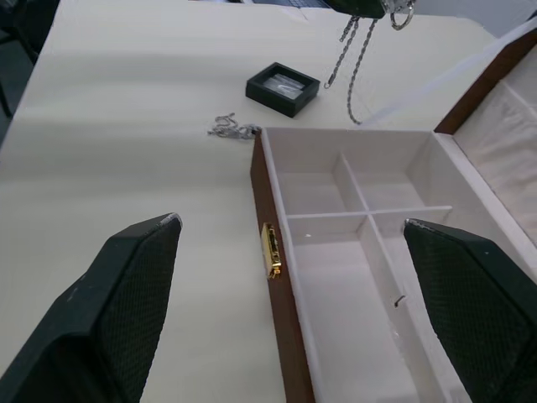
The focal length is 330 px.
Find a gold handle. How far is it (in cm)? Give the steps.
Pixel: (273, 264)
Edge pixels: (266, 222), (275, 278)
Span in pixels = √((275 - 266)² + (278 - 222)²) = 57 px
True span ≈ 3.7 cm
Distance = focal length · true span / span in pixels = 330 · 3.7 / 57 = 21.4 cm
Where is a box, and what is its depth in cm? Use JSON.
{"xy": [336, 192], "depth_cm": 30.1}
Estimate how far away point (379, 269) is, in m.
0.246
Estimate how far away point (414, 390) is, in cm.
20.1
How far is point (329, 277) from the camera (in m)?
0.246
